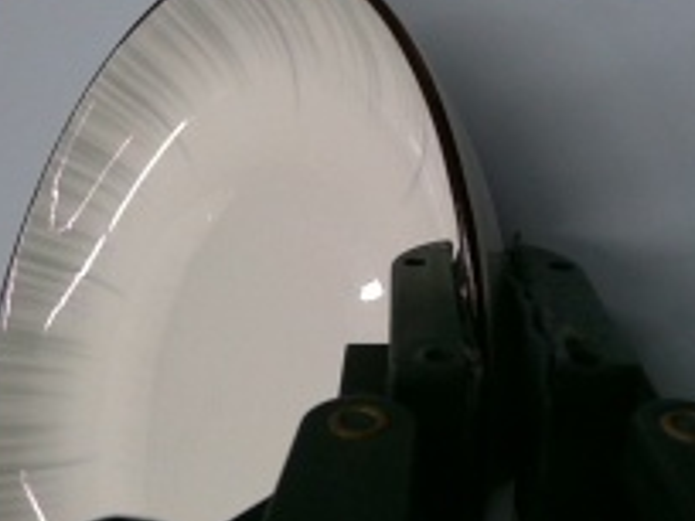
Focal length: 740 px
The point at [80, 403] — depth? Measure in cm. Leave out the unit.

20.9

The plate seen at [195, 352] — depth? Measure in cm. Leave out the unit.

19.0

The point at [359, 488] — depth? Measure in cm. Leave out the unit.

6.3

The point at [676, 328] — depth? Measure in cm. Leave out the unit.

10.2

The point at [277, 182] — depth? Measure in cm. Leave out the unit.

17.3

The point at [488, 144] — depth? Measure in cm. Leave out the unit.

12.6

